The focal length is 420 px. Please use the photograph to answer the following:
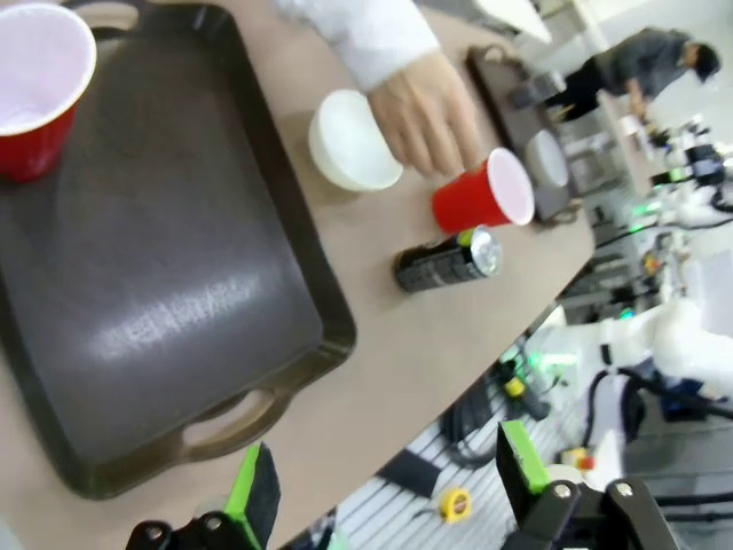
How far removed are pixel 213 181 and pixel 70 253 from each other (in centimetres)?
14.3

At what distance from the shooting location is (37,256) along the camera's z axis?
0.24 metres

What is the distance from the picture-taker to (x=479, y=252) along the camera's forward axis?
1.226 feet

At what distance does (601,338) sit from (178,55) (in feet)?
3.09

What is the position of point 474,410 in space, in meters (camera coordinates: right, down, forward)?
(0.217, 0.235, 0.726)

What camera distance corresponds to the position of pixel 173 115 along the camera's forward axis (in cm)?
33.1

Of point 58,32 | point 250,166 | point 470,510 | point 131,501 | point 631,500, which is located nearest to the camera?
point 631,500

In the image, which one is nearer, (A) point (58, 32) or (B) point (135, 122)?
(A) point (58, 32)

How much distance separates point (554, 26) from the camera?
277.9 cm

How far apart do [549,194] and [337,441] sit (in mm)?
627

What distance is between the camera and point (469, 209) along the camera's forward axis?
17.99 inches

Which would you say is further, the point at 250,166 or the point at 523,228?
the point at 523,228

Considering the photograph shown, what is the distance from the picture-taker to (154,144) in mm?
317

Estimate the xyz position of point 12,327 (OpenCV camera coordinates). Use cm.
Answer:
(-24.4, 3.0, 22.0)

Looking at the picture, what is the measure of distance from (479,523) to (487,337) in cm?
45.7

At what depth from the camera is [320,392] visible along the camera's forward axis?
1.260 feet

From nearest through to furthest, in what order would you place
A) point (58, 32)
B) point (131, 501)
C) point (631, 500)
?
point (631, 500) < point (58, 32) < point (131, 501)

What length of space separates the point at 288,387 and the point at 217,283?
11.0cm

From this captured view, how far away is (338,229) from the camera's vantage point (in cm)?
42.4

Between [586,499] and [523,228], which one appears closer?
[586,499]

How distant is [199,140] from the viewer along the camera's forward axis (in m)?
0.35

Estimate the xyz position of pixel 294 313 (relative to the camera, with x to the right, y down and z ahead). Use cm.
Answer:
(-5.9, 2.8, 38.6)
